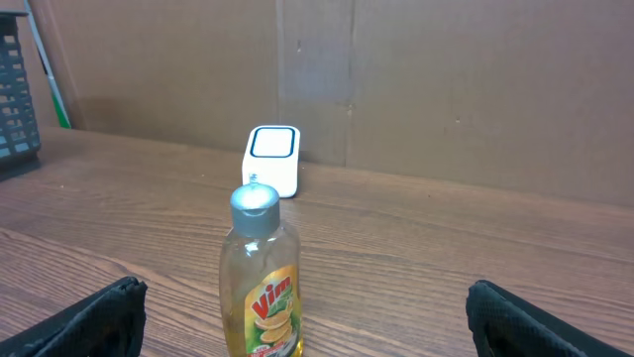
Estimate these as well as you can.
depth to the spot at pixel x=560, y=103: 49.2 centimeters
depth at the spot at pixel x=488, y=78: 51.1 centimeters
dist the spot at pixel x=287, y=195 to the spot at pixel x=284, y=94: 22.8 centimeters
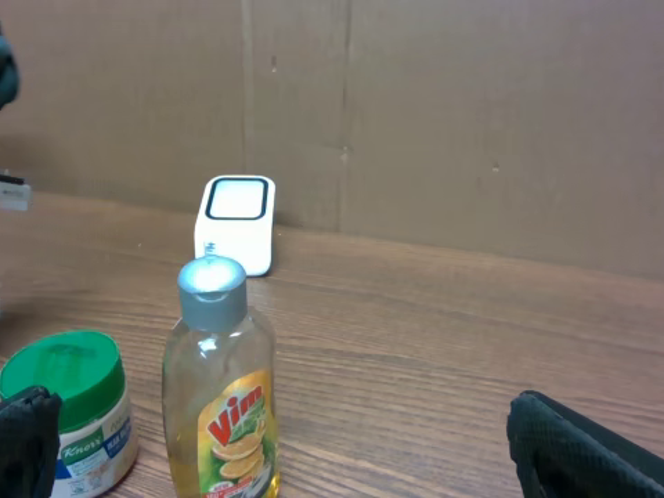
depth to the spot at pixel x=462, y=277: 55.5 centimeters
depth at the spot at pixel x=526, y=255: 60.5 centimeters
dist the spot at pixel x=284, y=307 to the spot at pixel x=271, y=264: 10.4 centimeters
